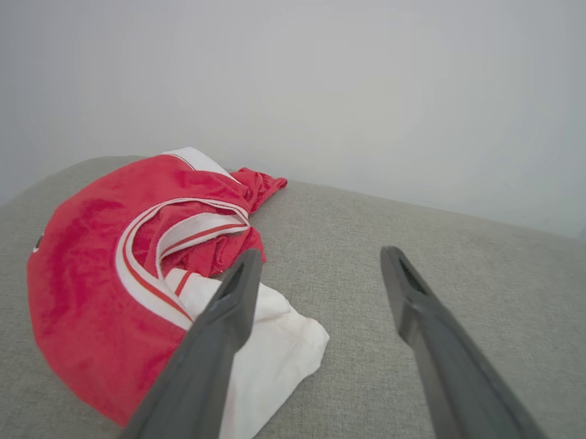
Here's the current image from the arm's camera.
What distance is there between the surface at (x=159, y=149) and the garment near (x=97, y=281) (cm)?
45.5
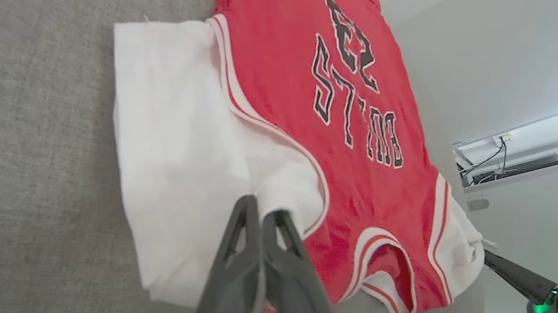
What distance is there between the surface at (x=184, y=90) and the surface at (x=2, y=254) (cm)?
9.2
